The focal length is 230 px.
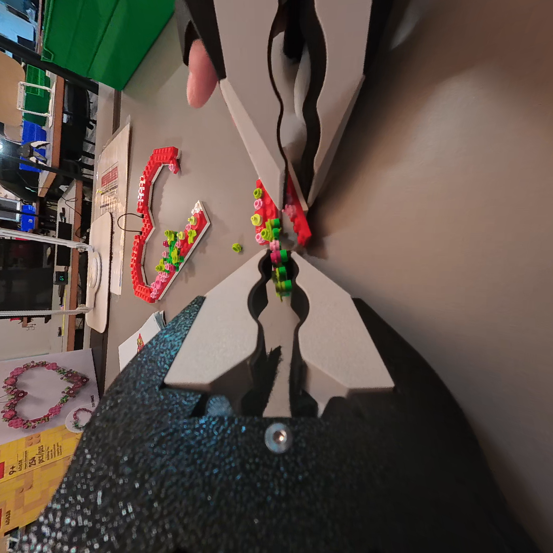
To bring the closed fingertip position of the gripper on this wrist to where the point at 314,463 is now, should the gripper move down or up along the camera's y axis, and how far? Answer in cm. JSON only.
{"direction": "down", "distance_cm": 5.2}

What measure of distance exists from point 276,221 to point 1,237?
144.14 inches

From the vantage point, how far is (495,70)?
3.61 inches

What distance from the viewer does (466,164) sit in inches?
3.80

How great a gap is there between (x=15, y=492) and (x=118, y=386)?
1.520 feet

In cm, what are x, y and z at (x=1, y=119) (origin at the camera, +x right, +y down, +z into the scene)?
(-147.7, -84.2, 124.4)

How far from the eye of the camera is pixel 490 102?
0.303 feet

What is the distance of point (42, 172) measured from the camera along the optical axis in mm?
1564

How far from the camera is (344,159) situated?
0.132m

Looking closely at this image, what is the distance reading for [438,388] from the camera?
6.3cm

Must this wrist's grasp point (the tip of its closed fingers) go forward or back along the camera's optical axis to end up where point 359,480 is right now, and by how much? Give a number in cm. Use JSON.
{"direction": "back", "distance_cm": 10.8}

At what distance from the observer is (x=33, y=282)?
2.104 meters

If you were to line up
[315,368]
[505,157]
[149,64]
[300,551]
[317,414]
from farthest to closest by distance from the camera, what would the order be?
[149,64] → [317,414] → [505,157] → [315,368] → [300,551]

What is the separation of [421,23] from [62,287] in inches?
76.57

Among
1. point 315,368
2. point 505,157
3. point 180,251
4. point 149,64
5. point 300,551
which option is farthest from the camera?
point 149,64

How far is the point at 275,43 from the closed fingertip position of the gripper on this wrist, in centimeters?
15.8

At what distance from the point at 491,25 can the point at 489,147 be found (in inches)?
1.95

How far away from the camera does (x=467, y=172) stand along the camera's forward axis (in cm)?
9.6

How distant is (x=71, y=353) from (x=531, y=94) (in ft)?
2.163

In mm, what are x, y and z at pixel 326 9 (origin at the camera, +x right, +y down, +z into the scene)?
(20, -106, 92)

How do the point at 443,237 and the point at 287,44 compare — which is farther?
the point at 287,44

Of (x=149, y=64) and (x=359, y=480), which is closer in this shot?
(x=359, y=480)

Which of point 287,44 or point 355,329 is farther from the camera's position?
point 287,44

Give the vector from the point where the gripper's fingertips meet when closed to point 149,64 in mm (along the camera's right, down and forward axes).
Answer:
(-185, -294, 186)

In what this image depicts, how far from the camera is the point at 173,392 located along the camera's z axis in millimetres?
62

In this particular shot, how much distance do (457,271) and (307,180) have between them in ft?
0.274

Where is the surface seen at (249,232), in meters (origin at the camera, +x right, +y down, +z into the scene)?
(-0.021, -0.035, 0.182)
